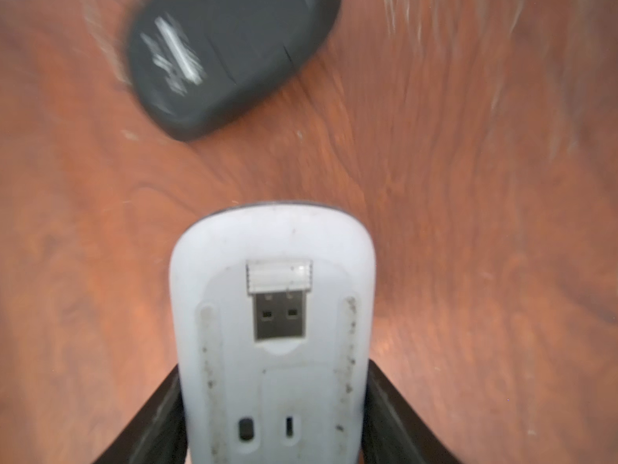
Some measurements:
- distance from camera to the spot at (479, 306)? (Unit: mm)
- 139 mm
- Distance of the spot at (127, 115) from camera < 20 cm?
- yep
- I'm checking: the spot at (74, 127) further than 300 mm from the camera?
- nope
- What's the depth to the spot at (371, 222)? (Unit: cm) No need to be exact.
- 13 cm
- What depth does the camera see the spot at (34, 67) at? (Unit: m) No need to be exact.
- 0.12 m
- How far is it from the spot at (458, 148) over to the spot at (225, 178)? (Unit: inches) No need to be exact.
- 4 in
